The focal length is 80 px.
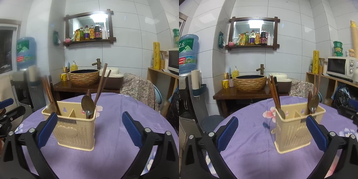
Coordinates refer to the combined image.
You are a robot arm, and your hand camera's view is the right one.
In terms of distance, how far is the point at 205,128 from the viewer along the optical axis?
0.578 meters

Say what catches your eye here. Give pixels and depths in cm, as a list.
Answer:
- spoon (282, 113): 21.4 cm
- round table (247, 155): 20.5 cm
- woven basin (250, 82): 78.3 cm

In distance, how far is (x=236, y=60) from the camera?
3.591 feet

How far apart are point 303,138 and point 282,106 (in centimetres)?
12.5

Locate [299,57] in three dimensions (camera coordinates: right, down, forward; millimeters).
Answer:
(498, -513, 1222)

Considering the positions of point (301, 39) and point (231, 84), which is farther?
point (301, 39)

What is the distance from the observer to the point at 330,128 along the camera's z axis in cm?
30.5

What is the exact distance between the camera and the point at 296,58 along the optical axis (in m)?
1.219

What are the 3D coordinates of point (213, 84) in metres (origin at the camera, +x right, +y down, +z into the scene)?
(-0.584, -0.057, 0.751)

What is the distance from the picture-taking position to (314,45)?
3.897 ft

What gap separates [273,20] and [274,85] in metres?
1.279

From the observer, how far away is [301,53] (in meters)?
1.206

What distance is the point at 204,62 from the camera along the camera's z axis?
0.671 m

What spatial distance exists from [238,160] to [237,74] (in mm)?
1065

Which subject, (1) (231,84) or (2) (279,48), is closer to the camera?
(1) (231,84)

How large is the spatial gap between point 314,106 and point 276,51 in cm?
110.7

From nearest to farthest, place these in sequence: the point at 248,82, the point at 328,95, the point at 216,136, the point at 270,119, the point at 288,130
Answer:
the point at 216,136
the point at 288,130
the point at 270,119
the point at 248,82
the point at 328,95

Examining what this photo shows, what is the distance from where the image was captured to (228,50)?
1.025 m
